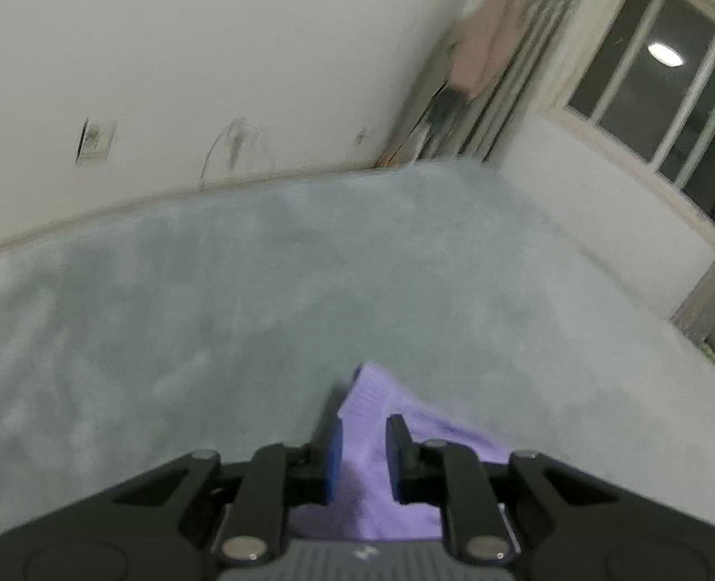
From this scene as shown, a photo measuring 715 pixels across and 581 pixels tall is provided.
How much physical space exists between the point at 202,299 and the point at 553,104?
7.758 feet

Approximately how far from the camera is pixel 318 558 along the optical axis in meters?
0.06

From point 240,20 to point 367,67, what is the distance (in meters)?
0.79

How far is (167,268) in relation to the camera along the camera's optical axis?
242 mm

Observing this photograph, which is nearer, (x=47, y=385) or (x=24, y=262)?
(x=47, y=385)

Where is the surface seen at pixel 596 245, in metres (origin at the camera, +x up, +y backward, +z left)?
(0.280, -2.057, -1.351)

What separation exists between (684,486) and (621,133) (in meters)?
2.29

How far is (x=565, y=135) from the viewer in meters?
1.97

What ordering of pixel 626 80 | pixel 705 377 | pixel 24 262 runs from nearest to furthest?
pixel 24 262 → pixel 705 377 → pixel 626 80

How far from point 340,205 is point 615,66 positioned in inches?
93.65

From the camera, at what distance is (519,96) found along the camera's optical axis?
1916mm

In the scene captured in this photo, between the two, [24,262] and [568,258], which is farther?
[568,258]

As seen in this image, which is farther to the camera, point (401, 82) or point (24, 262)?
point (401, 82)

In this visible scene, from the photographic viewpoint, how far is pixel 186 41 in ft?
2.62

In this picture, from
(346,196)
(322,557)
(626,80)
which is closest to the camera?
(322,557)

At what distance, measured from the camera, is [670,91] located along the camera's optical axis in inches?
66.59

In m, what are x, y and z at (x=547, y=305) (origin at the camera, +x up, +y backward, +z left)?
(-0.017, -0.547, -0.271)

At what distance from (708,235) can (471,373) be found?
2434 millimetres

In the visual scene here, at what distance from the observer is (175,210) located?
0.977 feet

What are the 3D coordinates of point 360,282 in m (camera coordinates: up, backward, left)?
(0.007, -0.340, -0.003)

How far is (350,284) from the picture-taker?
329mm

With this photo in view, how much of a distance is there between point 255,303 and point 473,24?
6.718 ft

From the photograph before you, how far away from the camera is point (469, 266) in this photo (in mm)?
511
